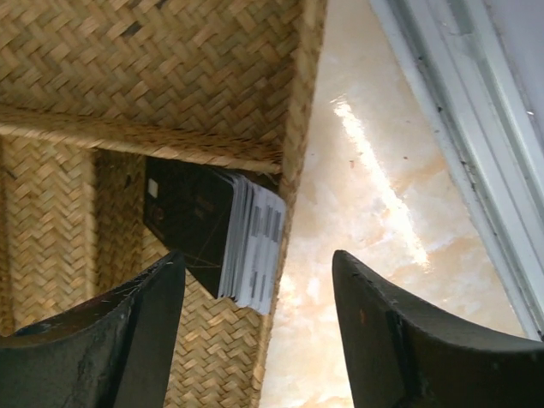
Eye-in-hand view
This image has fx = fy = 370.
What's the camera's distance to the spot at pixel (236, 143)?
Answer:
Approximately 18.4 centimetres
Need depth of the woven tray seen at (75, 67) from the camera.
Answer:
Approximately 19.6 centimetres
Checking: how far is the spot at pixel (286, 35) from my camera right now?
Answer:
Approximately 18.7 centimetres
